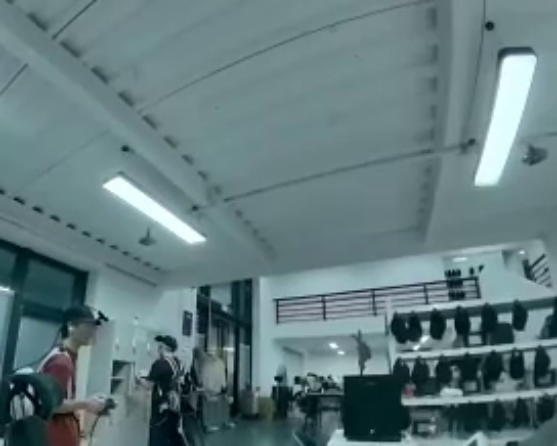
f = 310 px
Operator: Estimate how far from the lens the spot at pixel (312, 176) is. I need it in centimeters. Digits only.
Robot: 276.0
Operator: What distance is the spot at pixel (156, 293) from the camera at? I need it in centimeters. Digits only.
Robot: 424.9
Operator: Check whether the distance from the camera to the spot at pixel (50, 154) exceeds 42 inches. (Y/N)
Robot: Y
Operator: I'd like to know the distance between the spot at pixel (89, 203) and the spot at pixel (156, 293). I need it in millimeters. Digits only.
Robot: 1973
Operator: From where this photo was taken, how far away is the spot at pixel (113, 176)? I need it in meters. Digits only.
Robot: 1.948
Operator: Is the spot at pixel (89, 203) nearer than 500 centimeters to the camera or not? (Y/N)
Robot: Y
